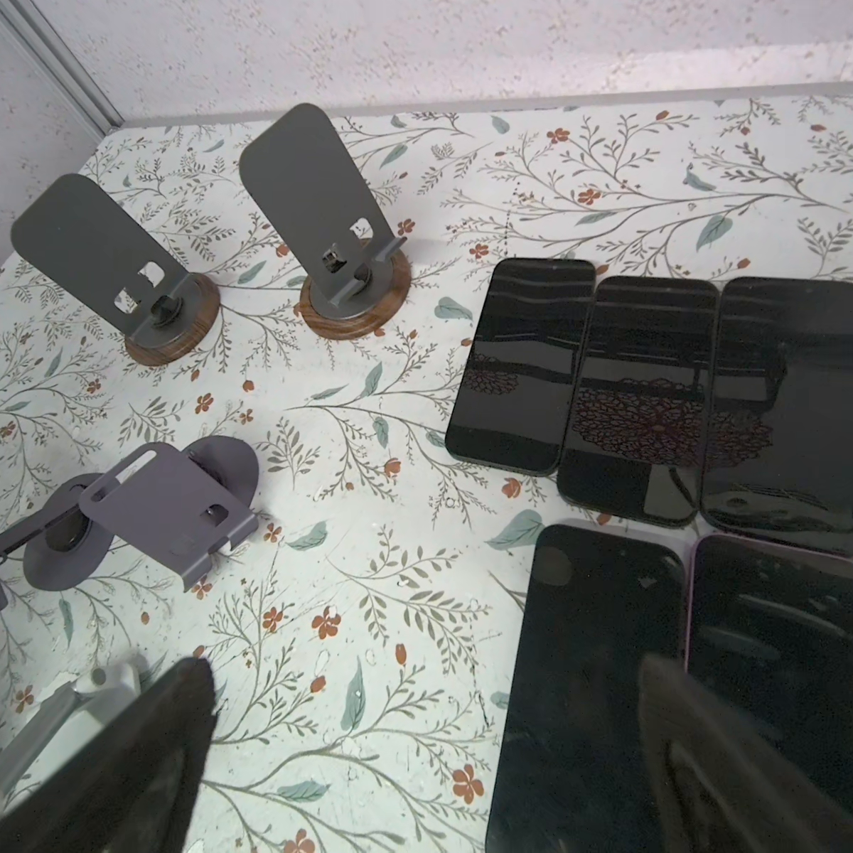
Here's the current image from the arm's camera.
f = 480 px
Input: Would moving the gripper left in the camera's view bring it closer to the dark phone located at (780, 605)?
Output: no
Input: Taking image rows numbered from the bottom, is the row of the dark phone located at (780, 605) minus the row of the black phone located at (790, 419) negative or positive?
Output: negative
